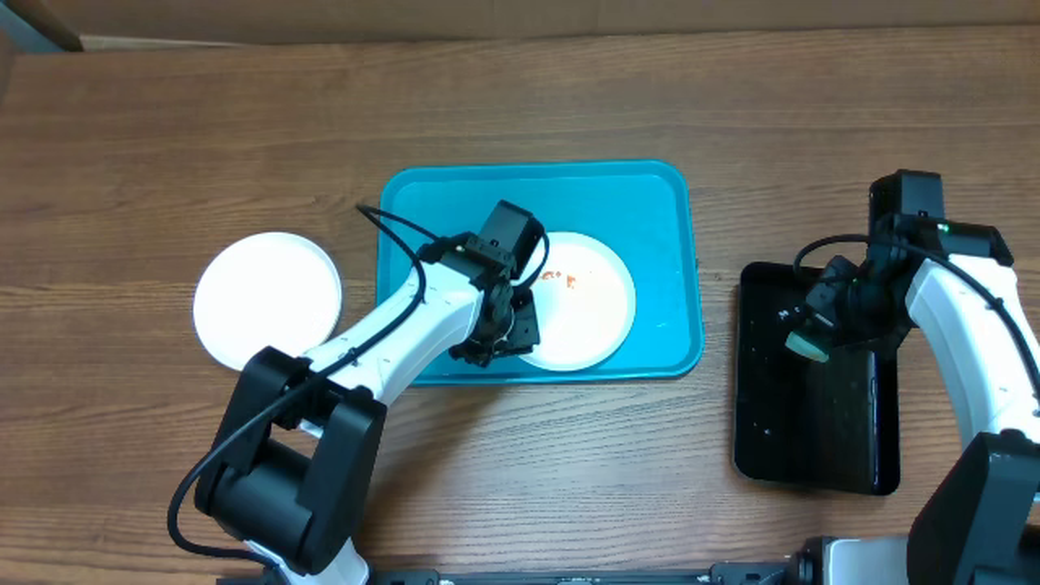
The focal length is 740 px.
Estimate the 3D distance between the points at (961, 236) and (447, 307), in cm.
40.4
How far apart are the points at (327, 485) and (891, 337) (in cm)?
57.4
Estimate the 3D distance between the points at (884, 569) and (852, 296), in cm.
25.7
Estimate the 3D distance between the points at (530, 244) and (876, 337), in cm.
35.9
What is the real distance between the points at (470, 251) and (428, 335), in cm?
12.1
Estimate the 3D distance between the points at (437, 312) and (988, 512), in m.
0.376
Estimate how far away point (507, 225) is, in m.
0.707
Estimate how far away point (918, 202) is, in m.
0.653
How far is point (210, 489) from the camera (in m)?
0.469
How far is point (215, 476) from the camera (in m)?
0.468
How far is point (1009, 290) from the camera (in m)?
0.535
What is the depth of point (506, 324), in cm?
76.4
